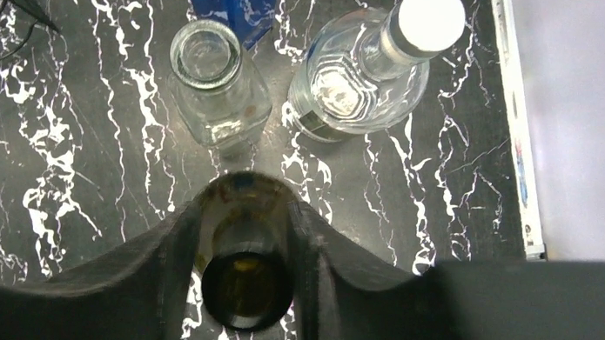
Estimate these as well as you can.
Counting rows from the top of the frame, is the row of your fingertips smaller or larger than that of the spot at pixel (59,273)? smaller
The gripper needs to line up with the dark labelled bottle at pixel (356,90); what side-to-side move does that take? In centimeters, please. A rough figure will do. right by 7 cm
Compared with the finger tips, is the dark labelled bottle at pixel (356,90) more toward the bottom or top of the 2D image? top
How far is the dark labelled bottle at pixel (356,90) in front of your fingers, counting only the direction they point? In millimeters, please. 121 mm
